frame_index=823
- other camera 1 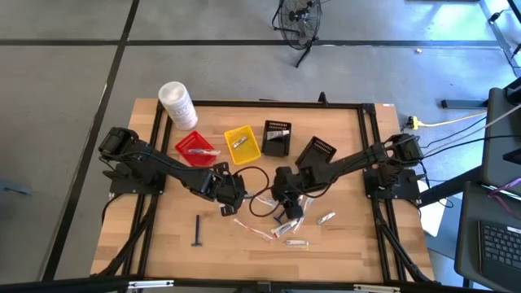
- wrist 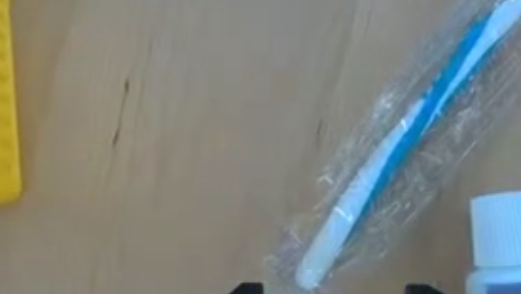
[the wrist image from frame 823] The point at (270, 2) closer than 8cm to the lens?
Nope

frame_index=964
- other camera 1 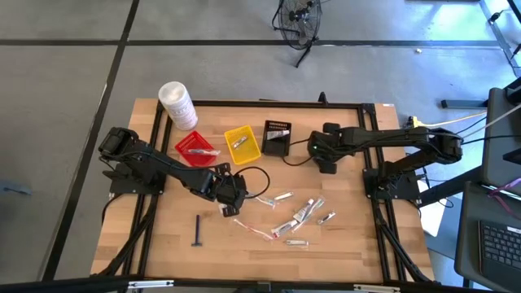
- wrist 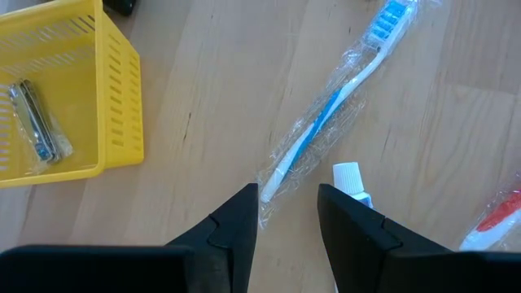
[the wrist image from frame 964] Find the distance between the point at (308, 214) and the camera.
17.4cm

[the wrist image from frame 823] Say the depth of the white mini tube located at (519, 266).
15.6cm

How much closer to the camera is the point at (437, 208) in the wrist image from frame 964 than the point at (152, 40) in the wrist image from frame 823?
3.8cm

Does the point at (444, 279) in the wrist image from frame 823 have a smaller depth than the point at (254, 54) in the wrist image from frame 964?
Yep

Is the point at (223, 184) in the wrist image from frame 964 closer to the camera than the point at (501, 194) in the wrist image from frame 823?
Nope

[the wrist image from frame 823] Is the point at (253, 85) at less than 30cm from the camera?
Yep

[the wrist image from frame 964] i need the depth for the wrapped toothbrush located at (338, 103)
17.7cm

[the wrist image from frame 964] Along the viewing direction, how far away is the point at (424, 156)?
16.5cm

